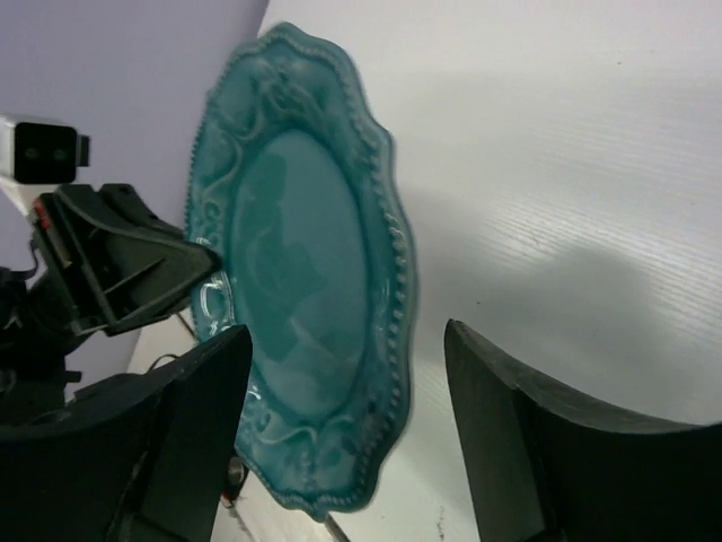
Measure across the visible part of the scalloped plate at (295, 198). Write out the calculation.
True size ≈ 17.7 cm
Opposite edges: (285, 23), (321, 519)
Apparent size = √((321 − 285)² + (519 − 23)²) = 497 px
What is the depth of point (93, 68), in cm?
56.7
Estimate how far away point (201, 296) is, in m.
0.27
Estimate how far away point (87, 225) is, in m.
0.28
